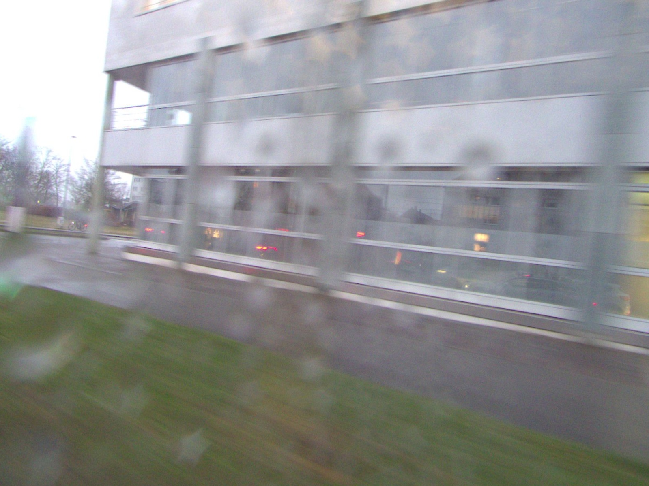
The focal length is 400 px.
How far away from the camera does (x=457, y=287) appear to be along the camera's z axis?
343 inches

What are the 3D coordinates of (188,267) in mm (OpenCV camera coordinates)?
(-4274, 735, 12404)

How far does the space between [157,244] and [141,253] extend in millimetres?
613

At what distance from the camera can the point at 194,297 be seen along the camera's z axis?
7520 mm

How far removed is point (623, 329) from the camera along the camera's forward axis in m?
7.21

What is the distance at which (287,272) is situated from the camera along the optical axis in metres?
11.0

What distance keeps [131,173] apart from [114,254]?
3567 millimetres

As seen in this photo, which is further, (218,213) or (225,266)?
(218,213)

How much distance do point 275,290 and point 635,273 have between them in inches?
287

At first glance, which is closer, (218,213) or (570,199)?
(570,199)

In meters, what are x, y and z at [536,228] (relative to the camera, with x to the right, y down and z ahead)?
(4.34, -0.28, 8.30)

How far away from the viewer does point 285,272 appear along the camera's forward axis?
1095 centimetres

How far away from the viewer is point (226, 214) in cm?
1220

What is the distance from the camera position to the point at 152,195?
15.5m

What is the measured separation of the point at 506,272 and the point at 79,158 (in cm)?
4693

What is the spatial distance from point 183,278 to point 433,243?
629 cm

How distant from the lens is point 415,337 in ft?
20.6

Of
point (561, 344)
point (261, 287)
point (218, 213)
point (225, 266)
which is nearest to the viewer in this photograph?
point (561, 344)

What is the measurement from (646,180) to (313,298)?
25.8 ft

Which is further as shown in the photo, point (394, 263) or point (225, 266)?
point (225, 266)

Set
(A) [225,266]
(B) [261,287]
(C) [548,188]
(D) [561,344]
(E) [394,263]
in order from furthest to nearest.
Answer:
(A) [225,266]
(B) [261,287]
(E) [394,263]
(C) [548,188]
(D) [561,344]

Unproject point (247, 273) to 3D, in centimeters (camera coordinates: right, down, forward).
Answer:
(-216, 82, 1116)

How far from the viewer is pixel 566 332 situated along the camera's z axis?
24.1ft
